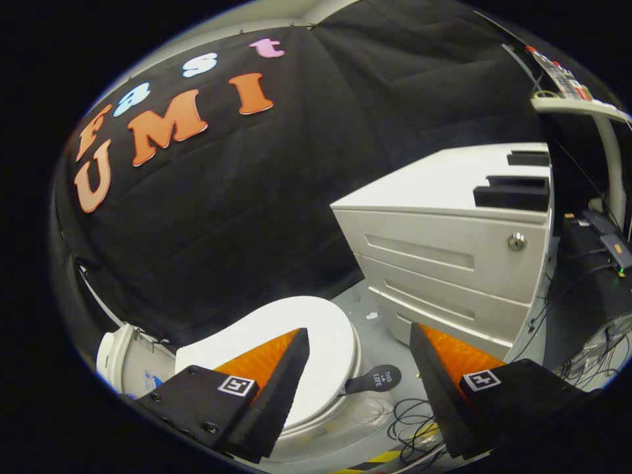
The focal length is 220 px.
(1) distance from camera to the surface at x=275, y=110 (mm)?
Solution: 871 millimeters
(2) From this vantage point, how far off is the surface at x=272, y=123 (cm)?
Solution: 89 centimeters
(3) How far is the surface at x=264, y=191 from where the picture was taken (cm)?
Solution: 99 centimeters
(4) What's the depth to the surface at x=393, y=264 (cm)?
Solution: 39 centimeters
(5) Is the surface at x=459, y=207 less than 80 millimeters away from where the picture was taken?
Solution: no
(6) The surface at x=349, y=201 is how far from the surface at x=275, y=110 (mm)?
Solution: 831 millimeters
